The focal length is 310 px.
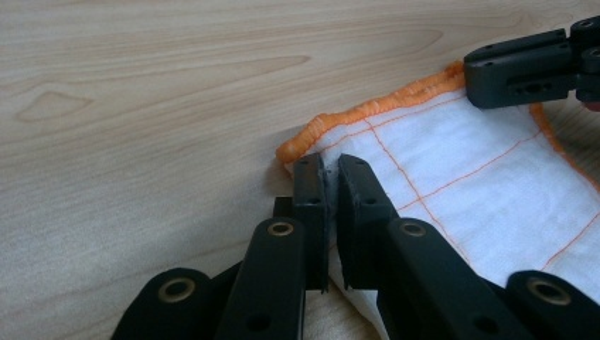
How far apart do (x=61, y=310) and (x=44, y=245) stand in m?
0.02

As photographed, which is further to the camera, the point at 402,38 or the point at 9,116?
the point at 402,38

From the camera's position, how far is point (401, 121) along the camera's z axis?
130mm

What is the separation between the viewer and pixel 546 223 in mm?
121

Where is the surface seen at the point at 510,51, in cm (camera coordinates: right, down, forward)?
(9.3, -5.3, 13.5)

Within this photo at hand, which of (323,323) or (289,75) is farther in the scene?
(289,75)

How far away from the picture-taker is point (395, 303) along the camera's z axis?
65 mm

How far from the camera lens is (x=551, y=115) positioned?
18.0 centimetres

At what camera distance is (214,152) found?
111 millimetres

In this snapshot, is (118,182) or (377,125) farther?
(377,125)

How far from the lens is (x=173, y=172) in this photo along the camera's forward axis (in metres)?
0.10

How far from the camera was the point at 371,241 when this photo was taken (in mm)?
75

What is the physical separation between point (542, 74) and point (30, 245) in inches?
7.42

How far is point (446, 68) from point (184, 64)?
5.21 inches

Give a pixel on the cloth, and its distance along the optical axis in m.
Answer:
(453,163), 0.123 m

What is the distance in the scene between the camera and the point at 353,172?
0.09 m

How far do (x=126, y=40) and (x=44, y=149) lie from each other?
0.05 metres

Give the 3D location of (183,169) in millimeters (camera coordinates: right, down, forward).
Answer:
(-40, 0, 105)
